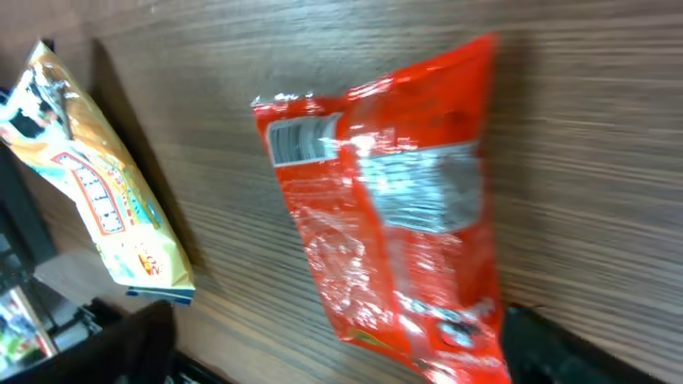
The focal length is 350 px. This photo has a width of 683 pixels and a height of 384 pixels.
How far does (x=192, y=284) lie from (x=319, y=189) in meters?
0.201

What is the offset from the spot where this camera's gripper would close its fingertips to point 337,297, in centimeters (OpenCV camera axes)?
(0.0, 1.8, 7.9)

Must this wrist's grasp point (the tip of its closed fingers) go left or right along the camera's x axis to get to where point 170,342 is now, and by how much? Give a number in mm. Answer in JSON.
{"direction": "left", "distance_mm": 45}

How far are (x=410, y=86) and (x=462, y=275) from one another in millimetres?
72

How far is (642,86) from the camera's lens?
0.347 feet

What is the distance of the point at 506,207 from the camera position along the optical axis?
0.466 feet

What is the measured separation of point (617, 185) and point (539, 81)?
4.5 centimetres

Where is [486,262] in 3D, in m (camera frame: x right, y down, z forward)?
(0.056, 0.027, 0.131)

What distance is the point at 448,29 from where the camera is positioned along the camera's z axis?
0.419 feet

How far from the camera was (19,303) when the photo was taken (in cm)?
154.4

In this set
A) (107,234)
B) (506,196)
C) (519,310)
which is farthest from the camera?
(107,234)

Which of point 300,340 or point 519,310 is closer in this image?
point 519,310

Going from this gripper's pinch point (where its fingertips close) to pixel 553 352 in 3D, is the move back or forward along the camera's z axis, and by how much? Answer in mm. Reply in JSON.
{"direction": "back", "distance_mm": 23}

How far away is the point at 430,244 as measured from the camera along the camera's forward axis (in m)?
0.129

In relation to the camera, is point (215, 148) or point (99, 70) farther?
point (99, 70)

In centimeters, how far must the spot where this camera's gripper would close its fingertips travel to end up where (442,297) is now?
5.7

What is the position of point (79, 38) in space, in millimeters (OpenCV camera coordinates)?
(-198, -117, 263)

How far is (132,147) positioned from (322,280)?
21.0 centimetres

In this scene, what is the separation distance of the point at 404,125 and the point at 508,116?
0.043m

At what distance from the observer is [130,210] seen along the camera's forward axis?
28.0 centimetres

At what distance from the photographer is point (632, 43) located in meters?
0.103

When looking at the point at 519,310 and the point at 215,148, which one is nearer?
the point at 519,310

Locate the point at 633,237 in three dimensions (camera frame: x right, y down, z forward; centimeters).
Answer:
(10.5, 1.7, 12.2)

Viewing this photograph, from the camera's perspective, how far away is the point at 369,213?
139 mm

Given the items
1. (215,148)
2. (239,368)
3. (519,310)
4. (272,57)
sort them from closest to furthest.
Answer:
(519,310) < (272,57) < (215,148) < (239,368)

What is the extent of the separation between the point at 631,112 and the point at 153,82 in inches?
10.16

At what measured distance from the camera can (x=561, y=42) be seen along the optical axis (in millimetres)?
112
